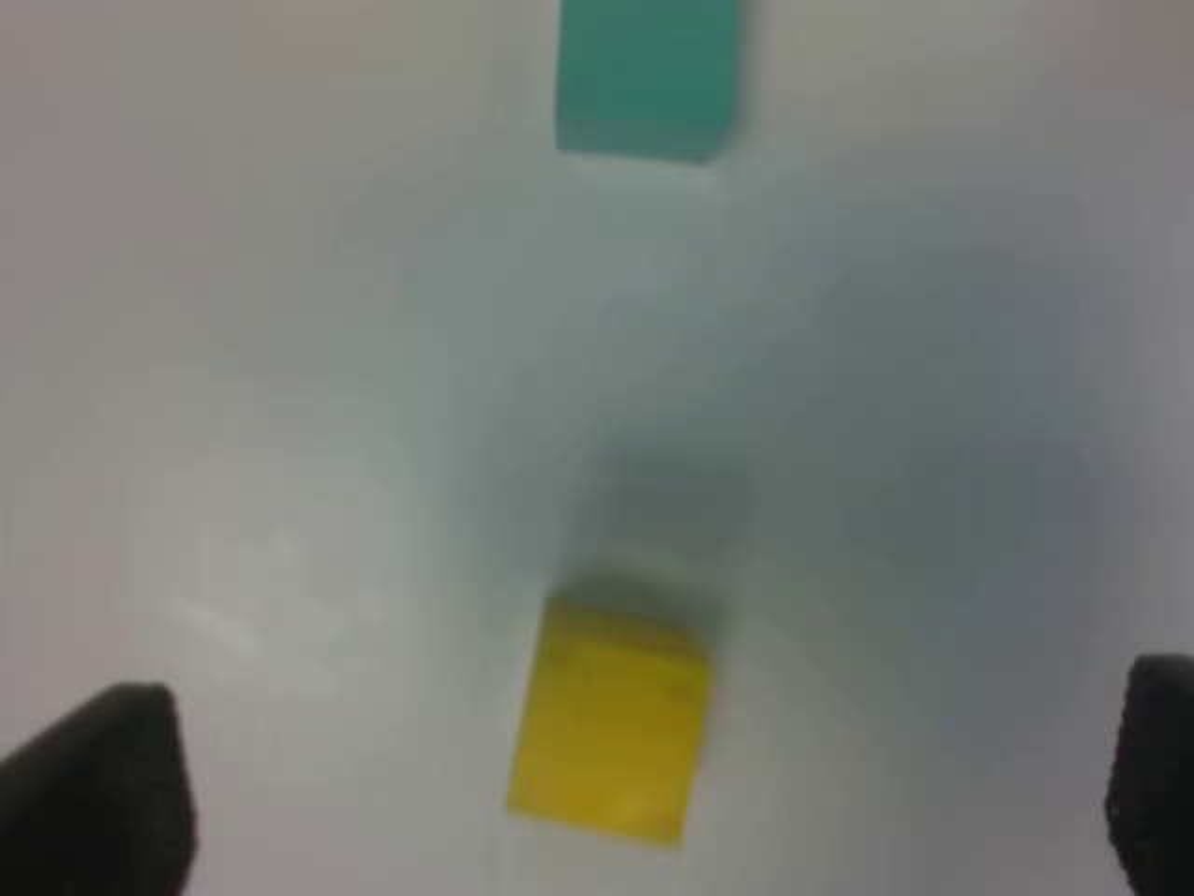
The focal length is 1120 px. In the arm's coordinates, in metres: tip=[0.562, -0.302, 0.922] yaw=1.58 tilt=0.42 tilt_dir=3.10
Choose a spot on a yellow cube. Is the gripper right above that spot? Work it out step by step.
Yellow cube: pixel (620, 686)
Spot straight below the gripper: (594, 594)
Gap right in the image ≈ 0.005 m
Gap up in the image ≈ -0.016 m
Image right, in the arm's axes = (cos(yaw), sin(yaw)) = (cos(1.58), sin(1.58)) = (-0.009, 1.000)
Image up, in the arm's axes = (-sin(yaw), cos(yaw)) = (-1.000, -0.009)
Move = gap right × image right + gap up × image up = 0.005 × (-0.009, 1.000) + (-0.016) × (-1.000, -0.009) = (0.016, 0.005) m
Target = tip + move = (0.562, -0.302) + (0.016, 0.005) = (0.578, -0.297) m
Distance to move = √(0.016² + 0.005²) = 0.017 m
Lined up (within 0.02 m)? 0.017 < 0.02, so yes
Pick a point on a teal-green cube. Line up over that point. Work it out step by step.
Teal-green cube: pixel (648, 66)
Spot straight below the gripper: (594, 594)
Gap right in the image ≈ 0.011 m
Gap up in the image ≈ 0.118 m
Image right, in the arm's axes = (cos(yaw), sin(yaw)) = (cos(1.58), sin(1.58)) = (-0.009, 1.000)
Image up, in the arm's axes = (-sin(yaw), cos(yaw)) = (-1.000, -0.009)
Move = gap right × image right + gap up × image up = 0.011 × (-0.009, 1.000) + 0.118 × (-1.000, -0.009) = (-0.118, 0.010) m
Target = tip + move = (0.562, -0.302) + (-0.118, 0.010) = (0.444, -0.292) m
Distance to move = √((-0.118)² + 0.010²) = 0.118 m
Lined up before moving (within 0.02 m)? 0.118 ≥ 0.02, so no
